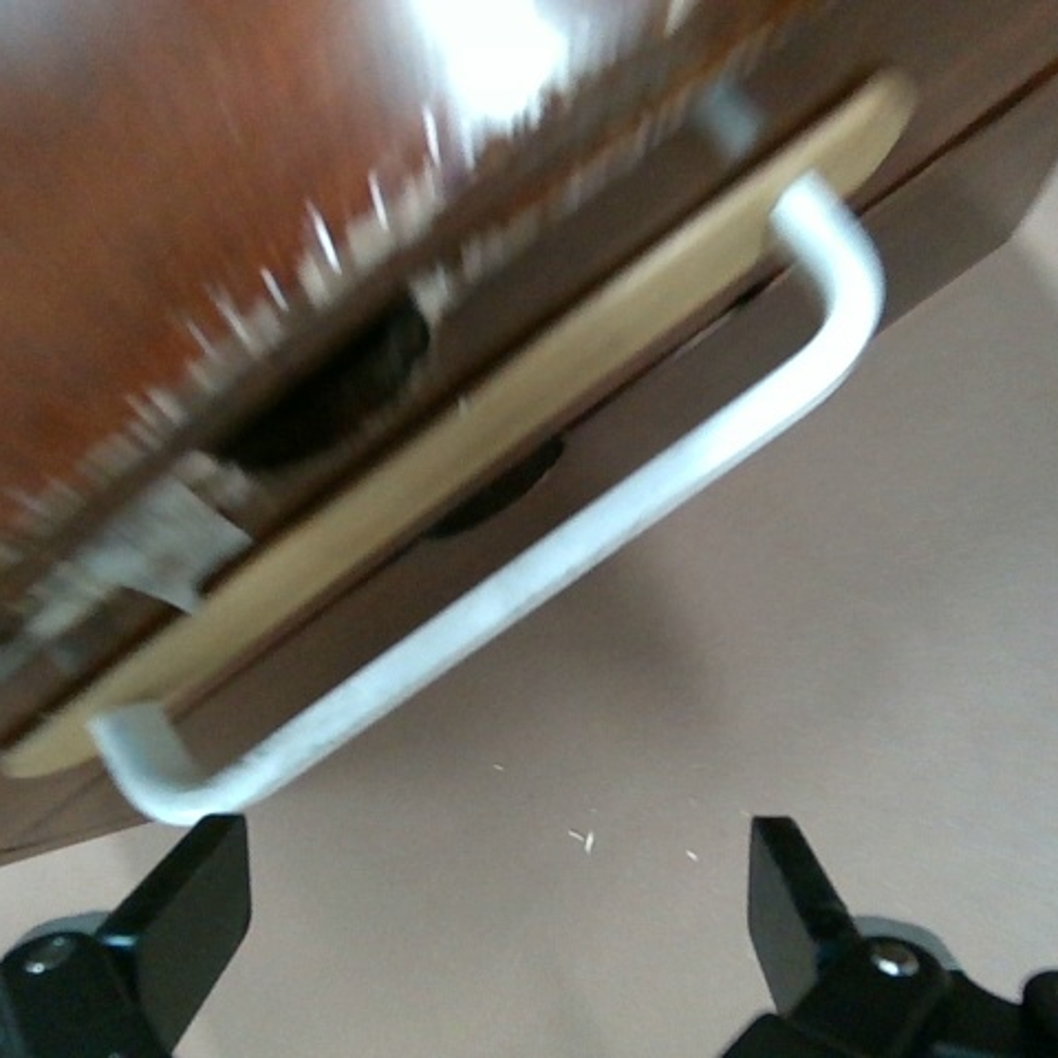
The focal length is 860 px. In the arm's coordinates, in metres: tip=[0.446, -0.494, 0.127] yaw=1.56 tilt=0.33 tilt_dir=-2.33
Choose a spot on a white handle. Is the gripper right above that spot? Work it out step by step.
White handle: at (150, 761)
Where the gripper would land: (619, 768)
Offset right in the image: about -0.062 m
Offset up in the image: about 0.020 m
Image right, in the arm's axes = (cos(yaw), sin(yaw)) = (cos(1.56), sin(1.56)) = (0.011, 1.000)
Image up, in the arm's axes = (-sin(yaw), cos(yaw)) = (-1.000, 0.011)
Move = offset right * image right + offset up * image up = -0.062 * (0.011, 1.000) + 0.020 * (-1.000, 0.011) = (-0.021, -0.062) m
Target = tip + move = (0.446, -0.494) + (-0.021, -0.062) = (0.425, -0.556) m
Distance to move = sqrt((-0.021)^2 + (-0.062)^2) = 0.065 m
Lined up (within 0.02 m)? 0.065 >= 0.02, so no
